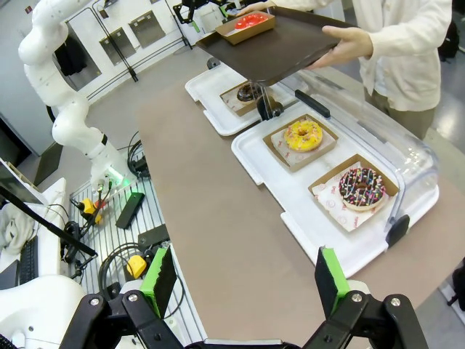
Would `dist(the sprinkled donut located at (362,189)) < dist(the chocolate donut located at (249,92))` evaluate to true, with dist measured from the camera?
Yes.

Judging sizes from this photo as if everything were the same distance away, would you overestimate or underestimate the size of the sprinkled donut located at (362,189) relative to the chocolate donut located at (249,92)?
Overestimate.

Hit the yellow donut located at (304,134) from its left side, as seen in the image: would it move toward the picture's middle?
No.

Which direction should a lid resting on the sprinkled donut located at (362,189) be shifted in the image to cover the chocolate donut located at (249,92) instead, left or right?
Left.

